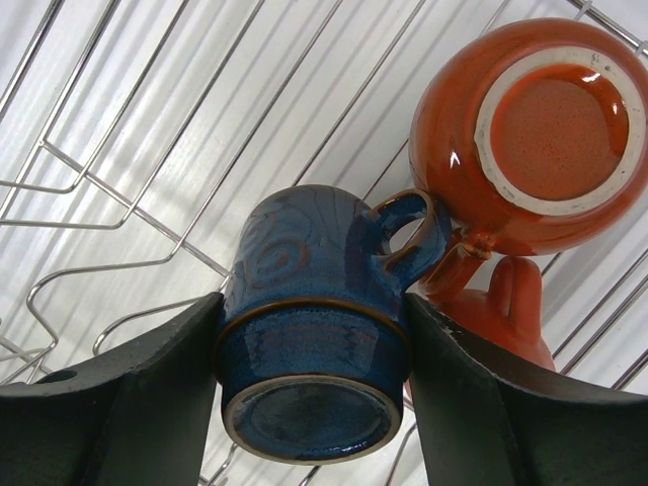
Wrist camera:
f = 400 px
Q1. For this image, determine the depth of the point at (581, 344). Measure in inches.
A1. Approx. 8.4 in.

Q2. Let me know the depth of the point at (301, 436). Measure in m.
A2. Approx. 0.116 m.

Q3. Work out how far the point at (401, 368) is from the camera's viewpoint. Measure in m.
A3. Approx. 0.110 m.

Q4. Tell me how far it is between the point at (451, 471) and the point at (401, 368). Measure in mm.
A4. Approx. 27 mm.

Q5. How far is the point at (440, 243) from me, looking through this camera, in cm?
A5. Approx. 12.6 cm.

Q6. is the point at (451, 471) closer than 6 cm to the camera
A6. No.

